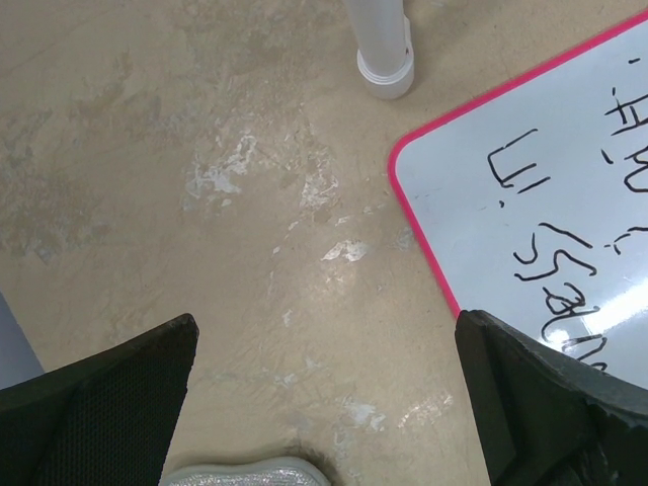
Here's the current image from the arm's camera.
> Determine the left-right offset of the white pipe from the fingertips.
right: 1.7 cm
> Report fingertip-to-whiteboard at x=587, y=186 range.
about 22.0 cm
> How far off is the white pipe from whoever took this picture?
about 19.0 cm
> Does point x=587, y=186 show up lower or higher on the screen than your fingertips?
higher
